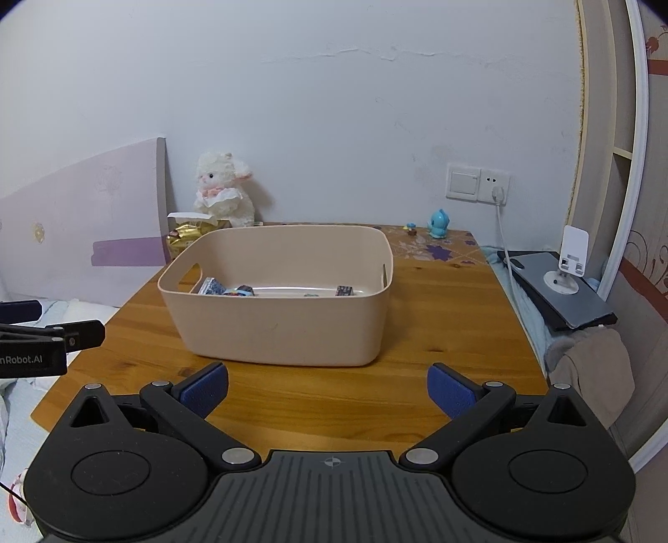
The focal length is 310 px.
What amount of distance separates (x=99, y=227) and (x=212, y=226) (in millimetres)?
530

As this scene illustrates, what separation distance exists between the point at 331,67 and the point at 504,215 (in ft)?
1.935

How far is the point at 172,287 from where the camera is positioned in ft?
1.254

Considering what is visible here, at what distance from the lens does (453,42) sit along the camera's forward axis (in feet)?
1.704

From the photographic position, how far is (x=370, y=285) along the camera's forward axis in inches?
19.84

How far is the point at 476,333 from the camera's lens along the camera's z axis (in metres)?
0.435

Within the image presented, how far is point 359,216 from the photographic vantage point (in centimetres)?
80.7

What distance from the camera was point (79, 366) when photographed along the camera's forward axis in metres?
0.374

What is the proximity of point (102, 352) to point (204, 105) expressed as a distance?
0.657 metres

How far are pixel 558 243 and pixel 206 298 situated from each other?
0.932 m

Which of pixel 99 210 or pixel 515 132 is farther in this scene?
pixel 99 210

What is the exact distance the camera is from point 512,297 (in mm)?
616

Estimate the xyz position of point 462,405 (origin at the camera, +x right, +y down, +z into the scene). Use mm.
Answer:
(46, 40, 100)

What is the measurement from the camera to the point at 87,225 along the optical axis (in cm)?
80.9

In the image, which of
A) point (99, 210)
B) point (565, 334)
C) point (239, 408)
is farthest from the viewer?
point (99, 210)

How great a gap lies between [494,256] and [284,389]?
66.6 centimetres

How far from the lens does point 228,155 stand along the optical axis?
0.680 metres

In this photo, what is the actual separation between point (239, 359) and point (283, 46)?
0.712 m

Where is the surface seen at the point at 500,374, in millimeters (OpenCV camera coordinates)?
(222, 108, 364)

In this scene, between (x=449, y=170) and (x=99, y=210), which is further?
(x=99, y=210)

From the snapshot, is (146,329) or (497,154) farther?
(497,154)

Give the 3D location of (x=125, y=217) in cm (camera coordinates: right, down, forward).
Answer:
(-64.0, -23.1, 78.1)

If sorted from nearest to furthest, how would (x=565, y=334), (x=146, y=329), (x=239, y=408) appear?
(x=239, y=408) → (x=146, y=329) → (x=565, y=334)
